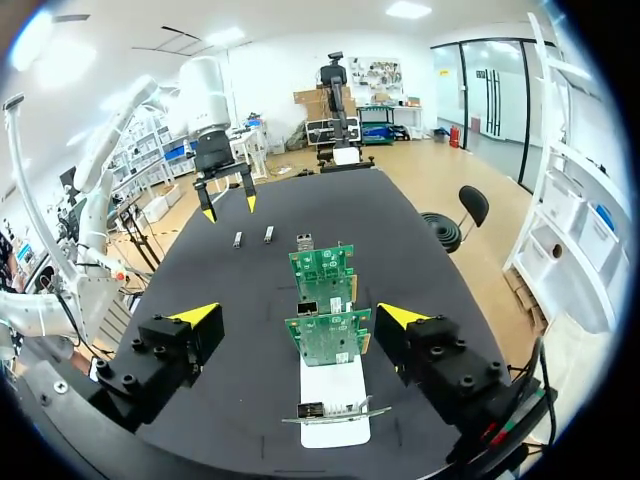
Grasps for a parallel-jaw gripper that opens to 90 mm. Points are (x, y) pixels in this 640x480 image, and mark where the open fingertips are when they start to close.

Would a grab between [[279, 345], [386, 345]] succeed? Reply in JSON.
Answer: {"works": false, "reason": "slips"}

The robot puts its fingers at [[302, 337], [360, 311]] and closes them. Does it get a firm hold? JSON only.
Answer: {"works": false, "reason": "finger_hits_object"}

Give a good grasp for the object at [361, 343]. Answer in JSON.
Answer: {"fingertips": [[280, 324], [380, 326]]}

